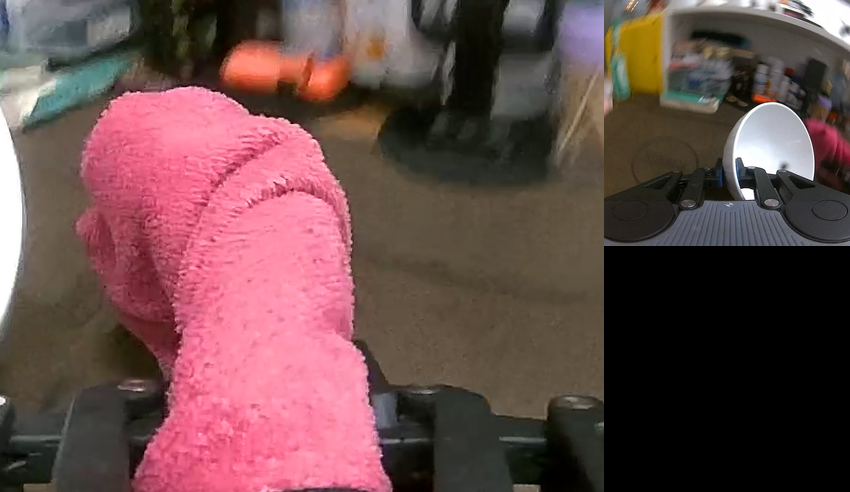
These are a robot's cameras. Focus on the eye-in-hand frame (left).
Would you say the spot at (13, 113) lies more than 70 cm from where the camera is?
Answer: Nope
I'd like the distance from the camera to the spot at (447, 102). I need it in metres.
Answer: About 0.303 m from the camera.
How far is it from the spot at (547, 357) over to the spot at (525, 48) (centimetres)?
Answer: ~14.2 cm
